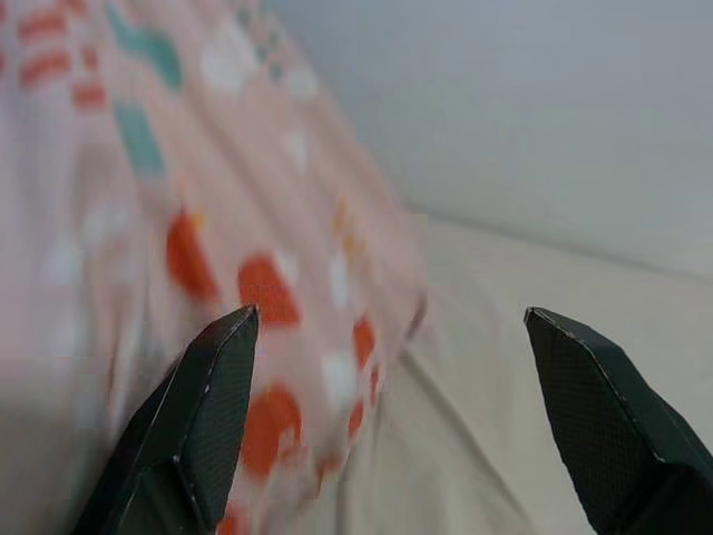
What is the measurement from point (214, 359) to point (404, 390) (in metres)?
0.47

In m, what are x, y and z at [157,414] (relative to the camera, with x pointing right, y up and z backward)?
(-0.033, -0.025, -0.073)

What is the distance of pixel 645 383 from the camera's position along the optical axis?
7.8 centimetres

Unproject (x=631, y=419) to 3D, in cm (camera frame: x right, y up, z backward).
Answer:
(4.4, -2.5, -7.2)

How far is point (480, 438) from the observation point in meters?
0.48

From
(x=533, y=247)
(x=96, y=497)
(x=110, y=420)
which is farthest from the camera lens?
(x=533, y=247)

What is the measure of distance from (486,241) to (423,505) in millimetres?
531

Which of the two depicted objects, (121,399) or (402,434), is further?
(402,434)

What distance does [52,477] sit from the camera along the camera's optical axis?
7.6 centimetres

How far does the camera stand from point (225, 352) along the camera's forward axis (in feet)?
0.29

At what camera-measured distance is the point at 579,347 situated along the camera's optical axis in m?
0.09

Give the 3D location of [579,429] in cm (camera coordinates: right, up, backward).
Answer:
(4.3, -3.2, -8.6)

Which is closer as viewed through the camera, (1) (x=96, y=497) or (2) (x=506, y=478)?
(1) (x=96, y=497)

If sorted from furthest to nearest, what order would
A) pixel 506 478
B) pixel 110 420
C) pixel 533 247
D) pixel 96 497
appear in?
pixel 533 247
pixel 506 478
pixel 110 420
pixel 96 497

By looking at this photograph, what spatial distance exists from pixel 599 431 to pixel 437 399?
461 mm

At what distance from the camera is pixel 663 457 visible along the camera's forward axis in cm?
6.5

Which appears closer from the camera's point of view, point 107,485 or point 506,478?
point 107,485

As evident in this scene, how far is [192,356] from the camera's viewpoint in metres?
0.08

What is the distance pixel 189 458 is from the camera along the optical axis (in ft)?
0.23

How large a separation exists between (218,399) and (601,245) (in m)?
0.92

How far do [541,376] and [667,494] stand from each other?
0.04 meters

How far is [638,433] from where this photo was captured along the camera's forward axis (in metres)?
0.07
